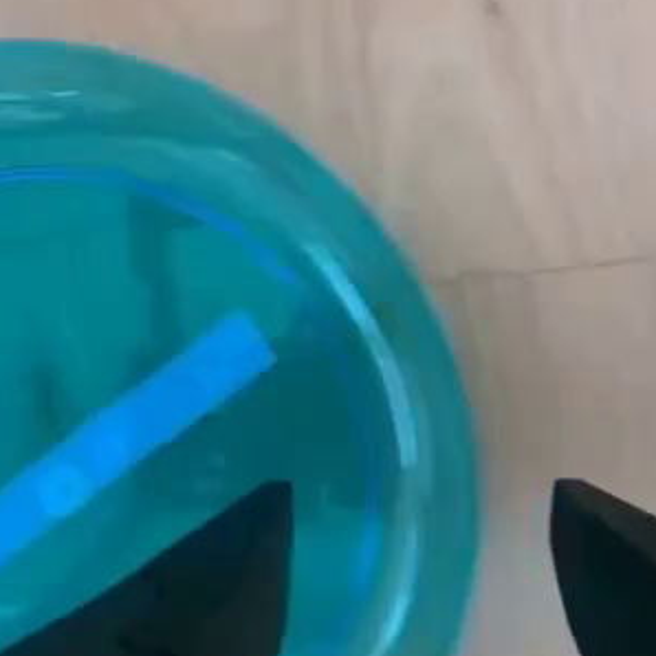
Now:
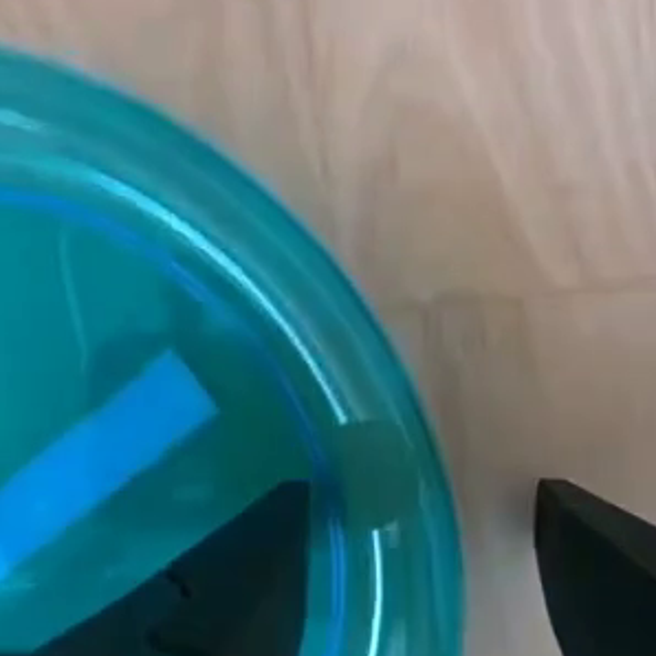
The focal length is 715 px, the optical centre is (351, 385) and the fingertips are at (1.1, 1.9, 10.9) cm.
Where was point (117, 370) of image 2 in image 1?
[192, 327]
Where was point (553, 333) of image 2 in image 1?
[553, 305]
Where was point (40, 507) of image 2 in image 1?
[99, 457]
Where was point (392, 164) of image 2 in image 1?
[429, 160]
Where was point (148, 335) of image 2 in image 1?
[226, 296]
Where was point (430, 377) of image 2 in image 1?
[454, 339]
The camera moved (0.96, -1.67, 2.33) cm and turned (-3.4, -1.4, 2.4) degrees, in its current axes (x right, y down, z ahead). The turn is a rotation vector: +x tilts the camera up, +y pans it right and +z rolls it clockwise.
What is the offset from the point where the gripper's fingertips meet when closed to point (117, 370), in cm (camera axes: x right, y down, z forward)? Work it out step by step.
In image 1: (192, 327)
Lens distortion: small
Corrected for the turn = (192, 327) rotated by (3.4, 1.4, -2.4) degrees = (206, 291)
Shift in x = 206 - 117 = 89 px
Pixels from centre = 206 - 351 = -145 px
Depth = (focal length * move right - pixels from centre * move ahead) / shift = (715 * 0.96 - (-145) * 2.33) / 89 = (686.4 - (-337.85)) / 89 = 1024.25 / 89 = 11.5 cm
Right of the camera = (x - centre x) * depth / focal length = (117 - 351) * 11.5 / 715 = -3.8 cm
Down from the camera = (y - centre y) * depth / focal length = (370 - 385) * 11.5 / 715 = -0.2 cm
From the fingertips = (right, down, depth) - fingertips = (-3.8, -0.2, 11.5) - (1.1, 1.9, 10.9) = (-4.9, -2.1, 0.6) cm
Between the fingers? maybe
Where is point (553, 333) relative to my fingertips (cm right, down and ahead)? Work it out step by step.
In image 1: (553, 305)
Lens distortion: small
Corrected for the turn = (553, 305) rotated by (3.4, 1.4, -2.4) degrees = (569, 252)
Shift in y = 252 - 333 = -81 px
Pixels from centre = 252 - 385 = -133 px
Depth = (focal length * move down - pixels from centre * move ahead) / shift = (715 * (-1.67) - (-133) * 2.33) / (-81) = (-1194.05 - (-309.89)) / (-81) = -884.16 / (-81) = 10.9 cm
Right of the camera = (x - centre x) * depth / focal length = (553 - 351) * 10.9 / 715 = 3.1 cm
Down from the camera = (y - centre y) * depth / focal length = (333 - 385) * 10.9 / 715 = -0.8 cm
From the fingertips = (right, down, depth) - fingertips = (3.1, -0.8, 10.9) - (1.1, 1.9, 10.9) = (2.0, -2.7, 0.0) cm
Between the fingers? no
